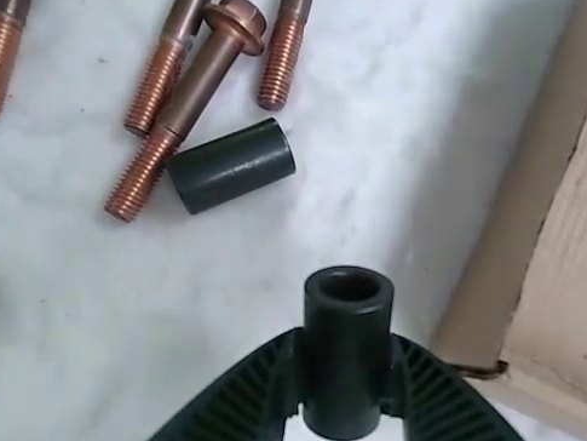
Prompt: Give me the width of the black sleeve at 347,330, please. (Unit: millimetres) No need to be exact. Just the number.
Response: 24

Prompt: Width across the loose sleeve at 231,166, please. (Unit: millimetres) No need to be exact. Just the number.
Response: 17

Prompt: Which sits in front relative to the camera, the black sleeve at 347,330 or the bolts at 191,92?
Response: black sleeve

Prompt: Need depth of the loose sleeve at 231,166 from the camera. (Unit: millimetres) No need to be exact. Just the number.
Response: 161

Prompt: Next: overall length of the black sleeve at 347,330. (Unit: millimetres) No need to be exact. Just the number.
Response: 40

Prompt: How far apart are the loose sleeve at 231,166 and the bolts at 191,92 in real space, point to point, in millimetres? No need to be exact. Just the number.
Response: 27

